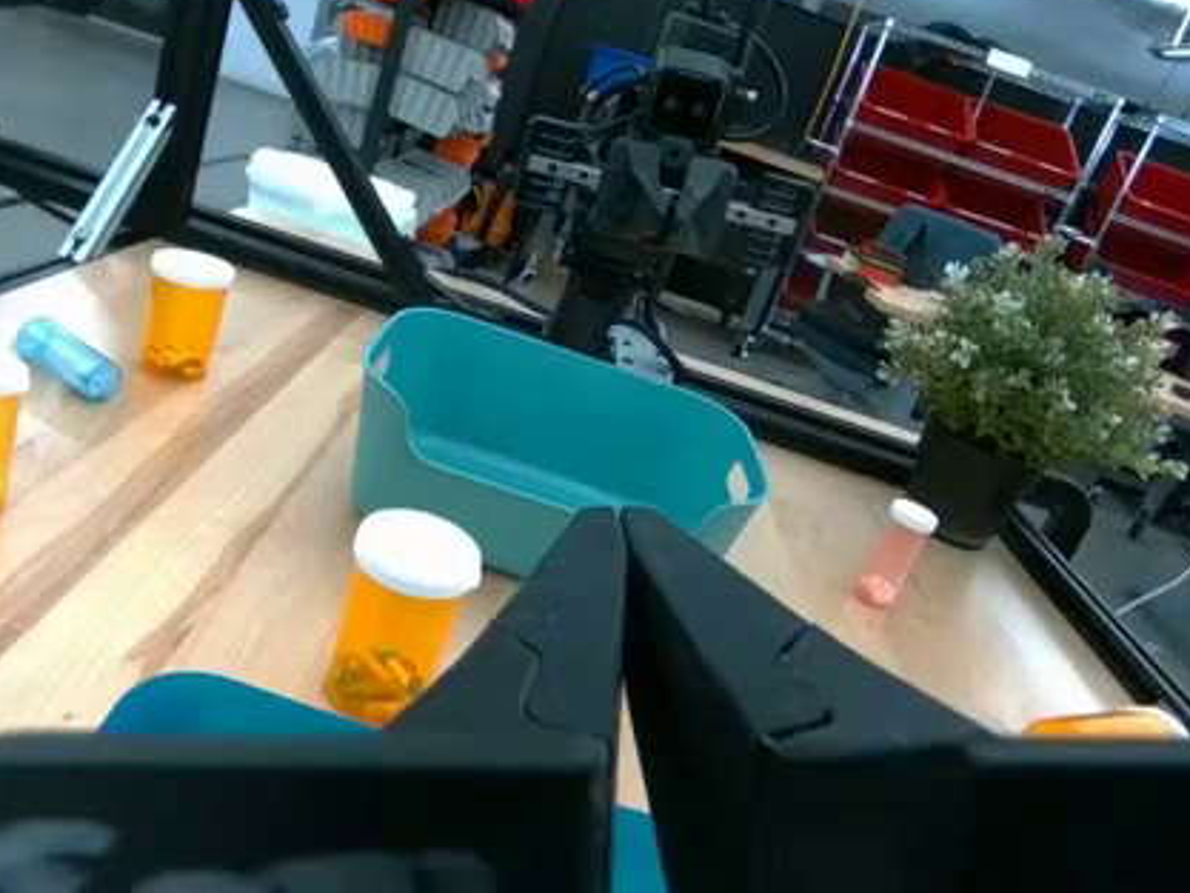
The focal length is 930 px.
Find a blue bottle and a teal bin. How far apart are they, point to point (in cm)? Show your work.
Blue bottle: pixel (52, 349), depth ≈ 47.9 cm
Teal bin: pixel (515, 435), depth ≈ 54.9 cm
Offset across the image ≈ 24.5 cm
Depth offset = 54.9 − 47.9 = 7.0 cm
Straight-line distance = √(offset across the image² + depth offset²) = √(24.5² + 7.0²) = 25.5 cm
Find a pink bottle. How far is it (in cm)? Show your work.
Location: (908, 532)
Opposite edges: (870, 603), (918, 507)
Span in the image = √((918 − 870)² + (603 − 507)²) = 107 px
True span ≈ 6.5 cm
Distance from the camera = focal length × true span / span in the image = 930 × 6.5 / 107 = 56.5 cm
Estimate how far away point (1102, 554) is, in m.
3.33
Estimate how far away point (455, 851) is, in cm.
3.6
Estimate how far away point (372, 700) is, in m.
0.32
